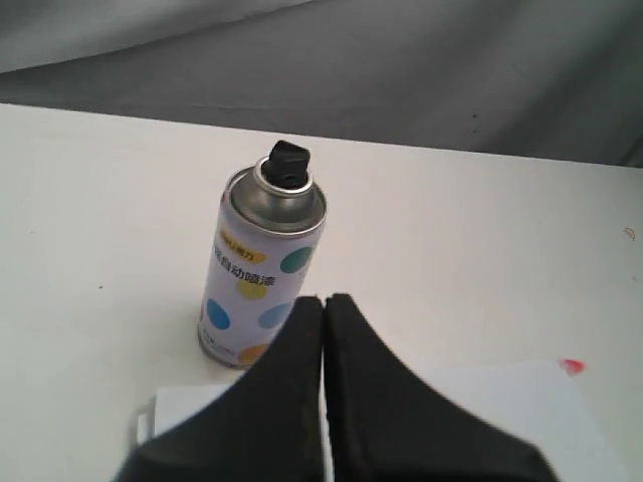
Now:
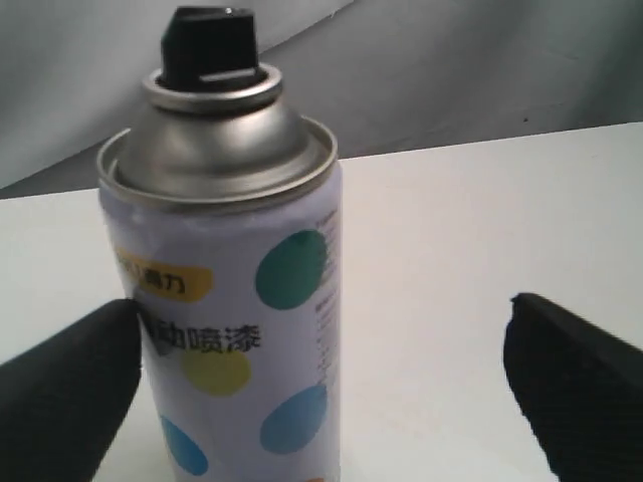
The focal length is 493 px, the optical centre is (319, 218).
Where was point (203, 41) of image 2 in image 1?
[285, 167]
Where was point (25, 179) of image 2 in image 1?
[47, 63]
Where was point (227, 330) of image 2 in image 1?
[263, 277]
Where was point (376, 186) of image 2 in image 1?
[339, 167]
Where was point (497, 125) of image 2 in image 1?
[450, 114]
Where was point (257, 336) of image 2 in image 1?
[273, 281]
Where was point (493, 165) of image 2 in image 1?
[423, 170]
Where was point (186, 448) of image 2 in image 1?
[221, 316]
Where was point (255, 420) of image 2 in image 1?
[259, 312]
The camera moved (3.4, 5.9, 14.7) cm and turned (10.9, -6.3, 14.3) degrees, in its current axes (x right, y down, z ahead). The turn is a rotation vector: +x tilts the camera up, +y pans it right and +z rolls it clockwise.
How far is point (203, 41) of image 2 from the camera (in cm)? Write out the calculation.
Match in image 1: (285, 167)
Lens distortion: small
Corrected for the turn = (285, 167) rotated by (-10.9, 6.3, -14.3) degrees = (339, 263)
Parallax in y = 263 - 41 = 222 px
Pixels from centre = 263 - 218 = 45 px
Depth = (focal length × move down - pixels from centre × move ahead) / parallax = (493 × 5.9 - 45 × 14.7) / 222 = (2908.7 - 661.5) / 222 = 2247.2 / 222 = 10.1 cm
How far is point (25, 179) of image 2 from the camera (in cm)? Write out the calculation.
Match in image 1: (47, 63)
Lens distortion: small
Corrected for the turn = (47, 63) rotated by (-10.9, 6.3, -14.3) degrees = (104, 225)
Parallax in x = 104 - 25 = 79 px
Pixels from centre = 104 - 319 = -215 px
Depth = (focal length × move right - pixels from centre × move ahead) / parallax = (493 × 3.4 - (-215) × 14.7) / 79 = (1676.2 - (-3160.5)) / 79 = 4836.7 / 79 = 61.2 cm
